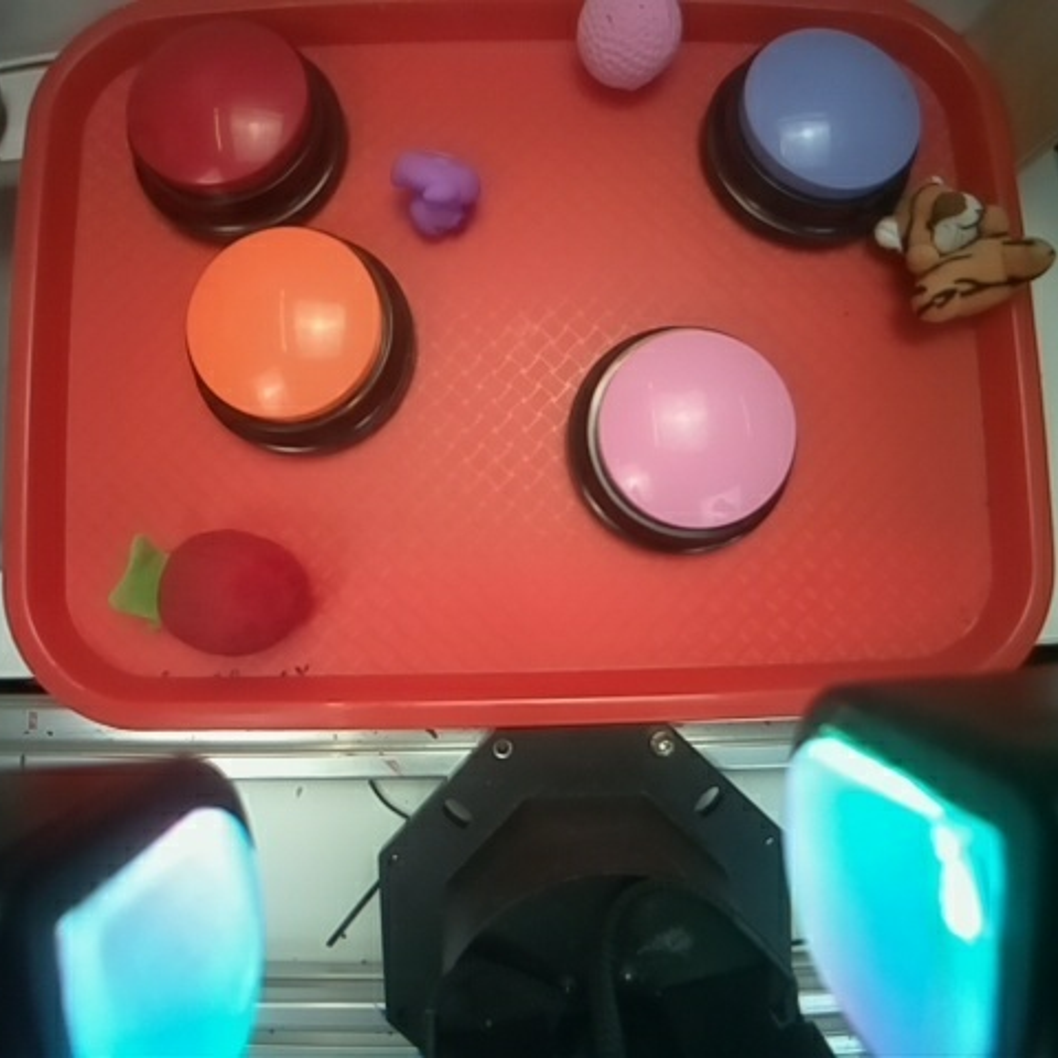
Question: Edge to edge, how wide is the orange button located at (289, 329), in cm?
Answer: about 7.0 centimetres

Question: Tell me the distance from the viewpoint to the pink button located at (691, 430). In cm, please.
Answer: about 25.3 centimetres

Question: How much distance separates the camera from the red tray located at (525, 640), in cm?
Answer: about 28.3 centimetres

Question: How far apart, point to point, are the purple button located at (825, 117) and the orange button located at (289, 329), in cm?
Answer: about 21.2 centimetres

